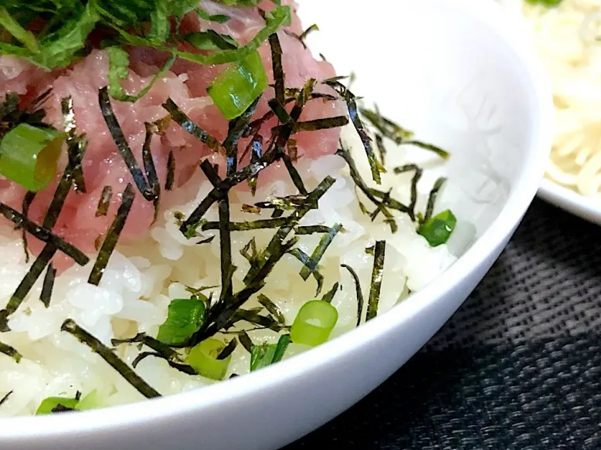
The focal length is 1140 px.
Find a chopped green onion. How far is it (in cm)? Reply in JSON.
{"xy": [239, 86], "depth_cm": 21.5}
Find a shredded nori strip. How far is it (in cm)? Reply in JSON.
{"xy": [123, 146], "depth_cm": 21.2}
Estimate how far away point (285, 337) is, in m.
0.214
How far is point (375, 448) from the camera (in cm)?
24.2
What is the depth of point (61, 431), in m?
0.179
